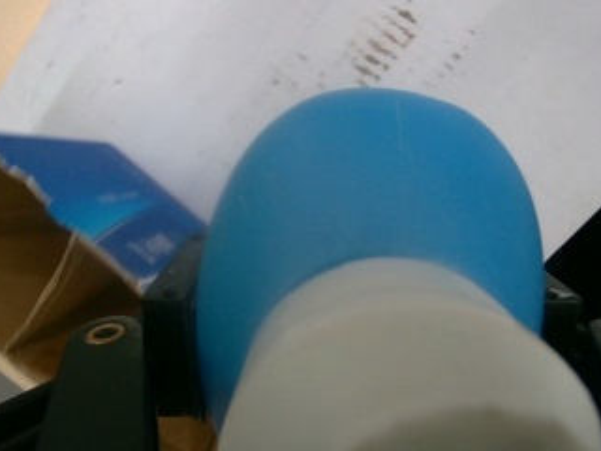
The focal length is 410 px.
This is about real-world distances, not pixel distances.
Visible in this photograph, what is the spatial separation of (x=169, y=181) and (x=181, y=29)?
0.139m

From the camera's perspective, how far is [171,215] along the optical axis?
1.160 feet

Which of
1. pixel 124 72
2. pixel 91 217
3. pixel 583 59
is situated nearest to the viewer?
pixel 91 217

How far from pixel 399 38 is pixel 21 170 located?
12.01 inches

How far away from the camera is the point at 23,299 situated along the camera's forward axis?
29.8 centimetres

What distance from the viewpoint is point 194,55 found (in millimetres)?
371

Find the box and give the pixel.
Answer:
(23, 233)

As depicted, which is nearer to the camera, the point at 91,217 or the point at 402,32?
the point at 91,217

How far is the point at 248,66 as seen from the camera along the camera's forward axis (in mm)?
368

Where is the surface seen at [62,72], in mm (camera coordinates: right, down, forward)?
(-227, -146, 386)

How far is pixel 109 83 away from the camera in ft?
1.258

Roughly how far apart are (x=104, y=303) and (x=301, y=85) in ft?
0.847

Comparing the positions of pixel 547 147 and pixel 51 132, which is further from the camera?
pixel 51 132

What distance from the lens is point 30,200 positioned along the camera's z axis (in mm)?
345

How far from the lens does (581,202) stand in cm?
36.2

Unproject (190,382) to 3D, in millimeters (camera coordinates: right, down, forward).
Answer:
(-25, 35, 91)

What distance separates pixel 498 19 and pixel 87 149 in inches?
14.40

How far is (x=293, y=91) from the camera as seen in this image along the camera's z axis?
368 millimetres

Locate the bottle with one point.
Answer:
(380, 205)
